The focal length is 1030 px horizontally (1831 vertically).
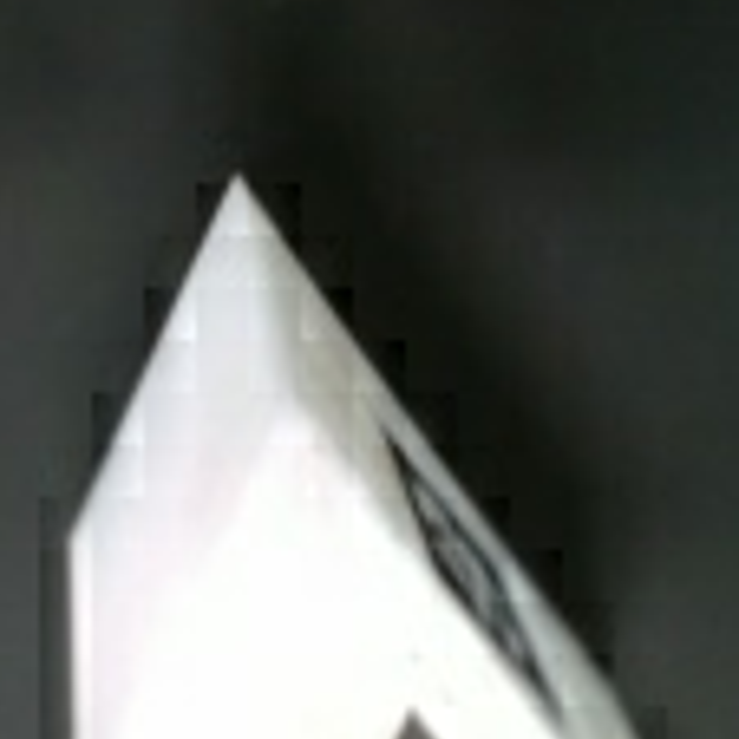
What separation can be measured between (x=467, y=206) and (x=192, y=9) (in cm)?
3.6

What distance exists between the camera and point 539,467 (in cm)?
13.5

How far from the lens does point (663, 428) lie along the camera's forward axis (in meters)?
0.136

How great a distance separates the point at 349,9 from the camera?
0.124 meters

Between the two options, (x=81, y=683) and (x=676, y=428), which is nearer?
(x=81, y=683)

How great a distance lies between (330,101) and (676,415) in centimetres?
4.9

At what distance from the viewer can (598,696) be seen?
132 millimetres

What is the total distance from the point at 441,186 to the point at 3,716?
70 millimetres

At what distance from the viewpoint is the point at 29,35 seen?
0.398 feet

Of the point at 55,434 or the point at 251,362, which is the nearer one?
the point at 251,362

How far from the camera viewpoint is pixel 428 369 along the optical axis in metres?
0.132

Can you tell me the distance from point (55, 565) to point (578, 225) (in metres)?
0.071

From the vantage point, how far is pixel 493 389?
0.133 m

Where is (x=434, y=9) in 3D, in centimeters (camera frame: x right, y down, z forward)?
(0.8, -2.4, 12.5)

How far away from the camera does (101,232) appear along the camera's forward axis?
12.6 centimetres

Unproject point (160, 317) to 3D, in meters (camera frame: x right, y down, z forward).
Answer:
(-0.026, -0.004, 0.128)

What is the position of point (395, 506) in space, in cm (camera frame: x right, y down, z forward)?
(0.3, 0.8, 10.4)

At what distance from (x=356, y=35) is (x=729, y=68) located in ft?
0.146

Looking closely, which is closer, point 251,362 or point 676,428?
point 251,362

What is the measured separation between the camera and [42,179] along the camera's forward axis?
0.124m

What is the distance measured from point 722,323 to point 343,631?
0.060 meters
